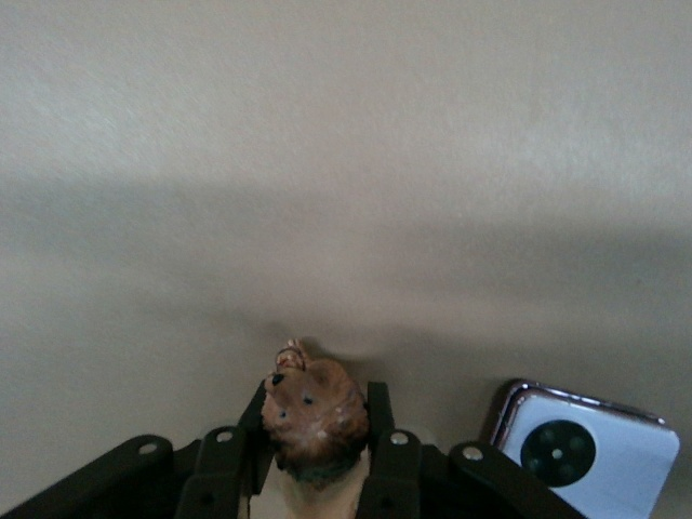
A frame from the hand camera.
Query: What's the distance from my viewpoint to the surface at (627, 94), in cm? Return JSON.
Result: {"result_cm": 16.6}
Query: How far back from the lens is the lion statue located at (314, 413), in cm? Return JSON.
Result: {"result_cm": 12.0}
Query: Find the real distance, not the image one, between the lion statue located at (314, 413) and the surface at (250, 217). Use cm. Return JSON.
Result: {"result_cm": 9.0}
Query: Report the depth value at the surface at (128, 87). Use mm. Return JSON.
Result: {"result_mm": 169}
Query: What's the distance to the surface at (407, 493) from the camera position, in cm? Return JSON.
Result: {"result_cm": 8.9}
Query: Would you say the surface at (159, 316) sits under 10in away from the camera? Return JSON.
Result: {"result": true}
